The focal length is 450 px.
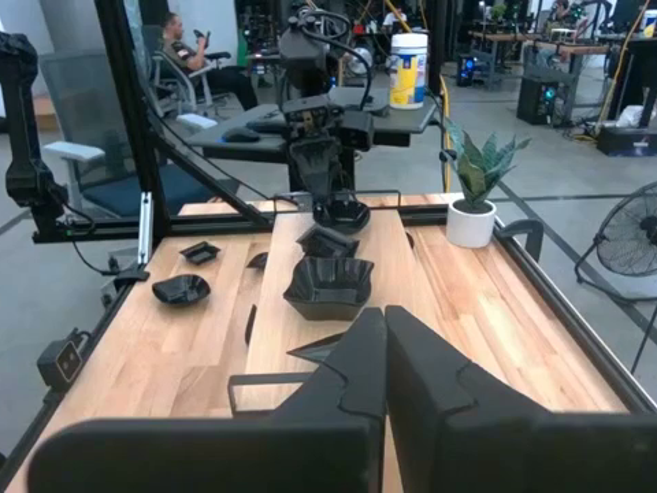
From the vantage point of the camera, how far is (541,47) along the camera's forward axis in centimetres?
500.0

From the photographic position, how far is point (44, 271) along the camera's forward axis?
2449mm

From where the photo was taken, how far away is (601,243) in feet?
6.831

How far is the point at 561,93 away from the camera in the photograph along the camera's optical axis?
4701 millimetres

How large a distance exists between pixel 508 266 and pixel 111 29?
32.64 inches

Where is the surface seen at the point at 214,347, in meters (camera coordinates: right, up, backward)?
(-0.170, -0.150, -0.664)

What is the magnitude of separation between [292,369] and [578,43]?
535.3 cm

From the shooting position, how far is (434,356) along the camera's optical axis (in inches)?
3.00

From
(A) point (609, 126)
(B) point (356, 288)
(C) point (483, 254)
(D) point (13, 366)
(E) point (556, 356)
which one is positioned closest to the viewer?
(B) point (356, 288)

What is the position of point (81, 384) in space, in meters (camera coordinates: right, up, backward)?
(-0.335, -0.187, -0.608)

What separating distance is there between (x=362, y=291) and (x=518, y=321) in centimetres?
35.5

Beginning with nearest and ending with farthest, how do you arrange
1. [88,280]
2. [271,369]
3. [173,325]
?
[271,369]
[173,325]
[88,280]

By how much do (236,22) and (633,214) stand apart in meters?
4.349

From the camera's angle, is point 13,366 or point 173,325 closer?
point 173,325

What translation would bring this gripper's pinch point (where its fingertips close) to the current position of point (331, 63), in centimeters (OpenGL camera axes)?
(-0.9, 27.2, -50.6)

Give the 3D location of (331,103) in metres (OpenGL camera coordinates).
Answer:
(0.005, 0.175, -0.544)

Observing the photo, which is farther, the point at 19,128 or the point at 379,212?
the point at 19,128

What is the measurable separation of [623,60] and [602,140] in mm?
685

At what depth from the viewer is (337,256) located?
55.3cm

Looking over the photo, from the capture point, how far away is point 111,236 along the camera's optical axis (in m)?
0.993

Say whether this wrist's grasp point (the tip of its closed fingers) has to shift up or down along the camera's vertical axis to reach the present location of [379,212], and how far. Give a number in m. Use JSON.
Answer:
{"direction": "up", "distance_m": 0.073}

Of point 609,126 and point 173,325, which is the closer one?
point 173,325

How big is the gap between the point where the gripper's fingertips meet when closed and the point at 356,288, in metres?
0.357

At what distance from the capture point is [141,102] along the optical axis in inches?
33.25

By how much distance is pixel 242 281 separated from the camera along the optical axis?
81.8 centimetres

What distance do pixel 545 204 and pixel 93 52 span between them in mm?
2831

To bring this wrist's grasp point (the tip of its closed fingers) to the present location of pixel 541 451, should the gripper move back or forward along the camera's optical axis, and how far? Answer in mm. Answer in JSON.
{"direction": "back", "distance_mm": 71}
